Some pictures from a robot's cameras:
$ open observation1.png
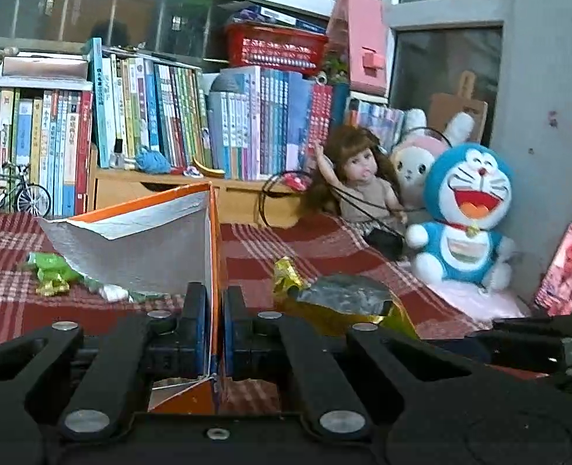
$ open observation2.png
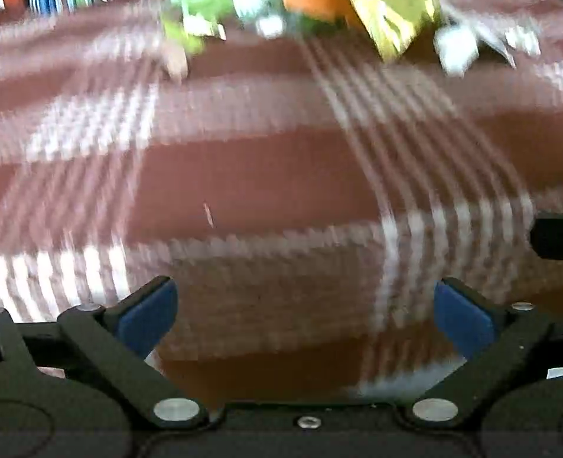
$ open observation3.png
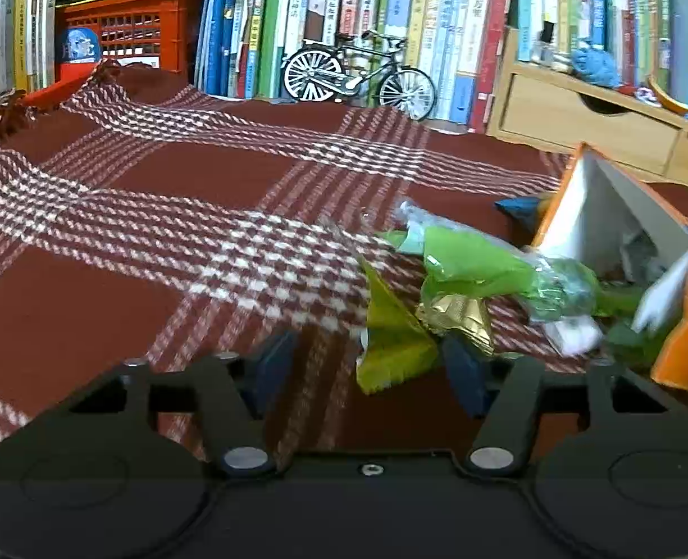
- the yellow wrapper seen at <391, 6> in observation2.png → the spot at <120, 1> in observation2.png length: 16.8 in
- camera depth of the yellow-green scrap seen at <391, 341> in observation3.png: 6.5 in
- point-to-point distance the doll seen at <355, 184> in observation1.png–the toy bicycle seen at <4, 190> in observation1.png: 25.9 in
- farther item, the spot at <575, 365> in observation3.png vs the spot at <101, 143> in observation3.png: The spot at <101, 143> in observation3.png
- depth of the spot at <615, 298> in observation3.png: 6.4 in
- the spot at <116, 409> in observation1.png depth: 2.4 in
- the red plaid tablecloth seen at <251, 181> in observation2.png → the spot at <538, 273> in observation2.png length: 7.1 in
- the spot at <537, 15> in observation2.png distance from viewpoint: 18.1 in
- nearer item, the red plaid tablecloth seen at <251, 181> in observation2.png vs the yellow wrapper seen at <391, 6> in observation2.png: The red plaid tablecloth
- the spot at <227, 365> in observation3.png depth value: 3.9 in
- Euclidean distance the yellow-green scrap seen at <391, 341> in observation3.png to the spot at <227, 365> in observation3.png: 3.2 in
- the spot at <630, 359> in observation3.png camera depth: 6.5 in
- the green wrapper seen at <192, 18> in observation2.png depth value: 14.3 in
